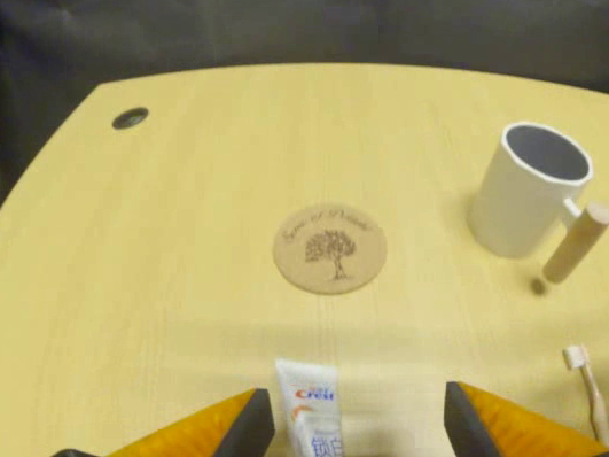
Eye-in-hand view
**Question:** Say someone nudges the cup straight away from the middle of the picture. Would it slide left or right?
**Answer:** Right

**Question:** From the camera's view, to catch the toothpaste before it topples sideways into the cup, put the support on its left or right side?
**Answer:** Right

